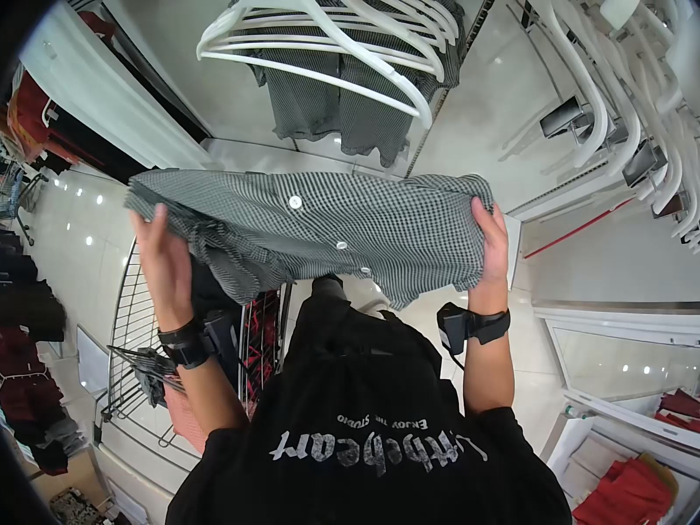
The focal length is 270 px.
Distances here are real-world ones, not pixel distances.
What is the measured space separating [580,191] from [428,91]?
32.24 inches

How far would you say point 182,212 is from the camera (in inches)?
11.81

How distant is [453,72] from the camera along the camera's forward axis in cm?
37.9

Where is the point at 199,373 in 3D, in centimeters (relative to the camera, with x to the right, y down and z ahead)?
(-19.1, 13.7, 27.6)

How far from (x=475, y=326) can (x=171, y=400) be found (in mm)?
689

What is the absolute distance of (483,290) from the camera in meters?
0.294

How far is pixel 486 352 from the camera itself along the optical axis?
31.3cm

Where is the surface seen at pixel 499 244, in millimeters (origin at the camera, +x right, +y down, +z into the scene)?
(158, -19, 252)

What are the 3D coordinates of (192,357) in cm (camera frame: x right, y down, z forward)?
(-19.6, 11.5, 27.3)

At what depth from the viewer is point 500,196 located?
3.775 ft

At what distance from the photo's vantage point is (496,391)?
0.985 ft

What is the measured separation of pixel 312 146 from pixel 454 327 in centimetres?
117.4

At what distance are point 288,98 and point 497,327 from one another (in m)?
0.657

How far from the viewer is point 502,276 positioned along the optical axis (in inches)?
10.78

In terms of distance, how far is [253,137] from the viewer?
1.197m

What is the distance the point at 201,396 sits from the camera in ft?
0.899
